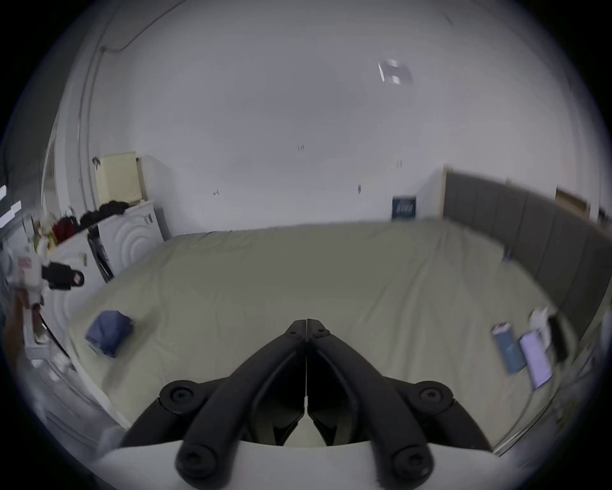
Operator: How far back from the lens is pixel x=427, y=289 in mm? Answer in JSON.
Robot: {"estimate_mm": 460}
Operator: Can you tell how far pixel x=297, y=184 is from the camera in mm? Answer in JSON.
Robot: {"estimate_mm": 1116}
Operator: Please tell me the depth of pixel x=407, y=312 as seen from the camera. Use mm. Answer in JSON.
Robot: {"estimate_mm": 404}
